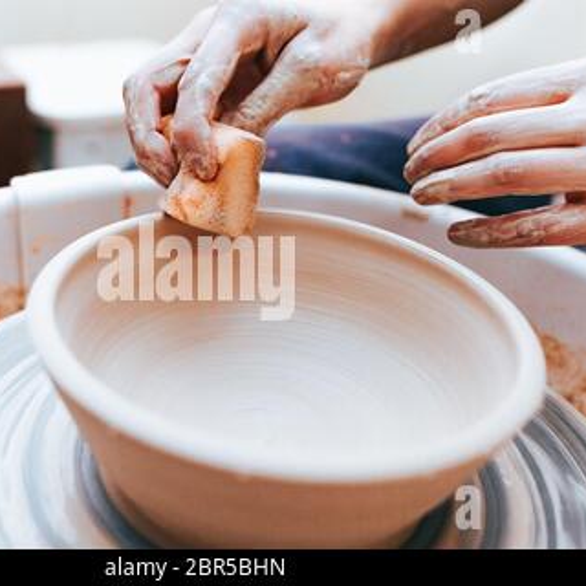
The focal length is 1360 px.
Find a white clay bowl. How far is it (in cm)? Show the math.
Location: (288, 387)
Edge pixels: (57, 387), (541, 387)
Apparent span = 541 - 57 = 484 px
True span ≈ 23.4 cm
Depth = focal length * true span / apparent span = 1360 * 23.4 / 484 = 65.8 cm
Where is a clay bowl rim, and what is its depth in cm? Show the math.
Location: (268, 462)
Edge pixels: (37, 352), (542, 400)
Apparent span = sqrt((542 - 37)^2 + (400 - 352)^2) = 507 px
True span ≈ 20.7 cm
Depth = focal length * true span / apparent span = 1360 * 20.7 / 507 = 55.5 cm
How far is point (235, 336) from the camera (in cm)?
71.4
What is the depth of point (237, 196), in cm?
67.8
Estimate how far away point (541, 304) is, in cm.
81.0
